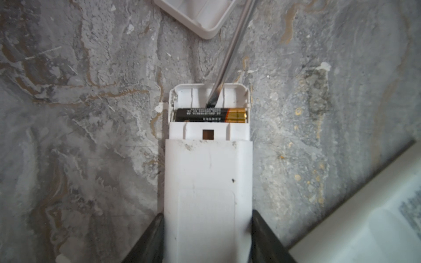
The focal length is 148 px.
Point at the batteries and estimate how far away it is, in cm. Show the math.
Position in the image: (205, 115)
Edge pixels: (174, 115), (246, 115)
Apparent size = 246 - 174 = 72 px
True size ≈ 4.5 cm
Distance = focal length × true size / apparent size = 148 × 4.5 / 72 = 9.2 cm
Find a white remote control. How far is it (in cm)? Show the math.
Position in the image: (208, 182)
Edge pixels: (164, 172), (252, 173)
Apparent size = √((252 - 164)² + (173 - 172)²) = 88 px
True size ≈ 5.2 cm
Distance = focal length × true size / apparent size = 148 × 5.2 / 88 = 8.7 cm
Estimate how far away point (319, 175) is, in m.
0.108
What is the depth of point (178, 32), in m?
0.109
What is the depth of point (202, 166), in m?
0.084
